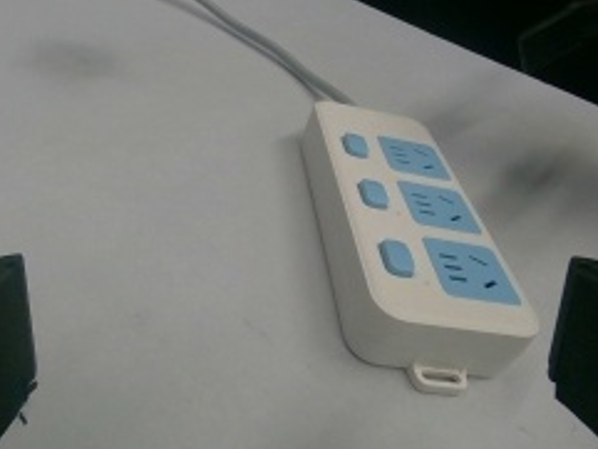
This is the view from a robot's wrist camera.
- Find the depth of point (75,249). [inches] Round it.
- about 8 in
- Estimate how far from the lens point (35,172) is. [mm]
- about 240 mm
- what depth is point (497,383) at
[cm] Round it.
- about 22 cm
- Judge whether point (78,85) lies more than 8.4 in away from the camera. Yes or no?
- yes
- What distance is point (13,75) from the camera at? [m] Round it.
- about 0.30 m
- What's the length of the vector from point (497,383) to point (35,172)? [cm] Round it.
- about 22 cm
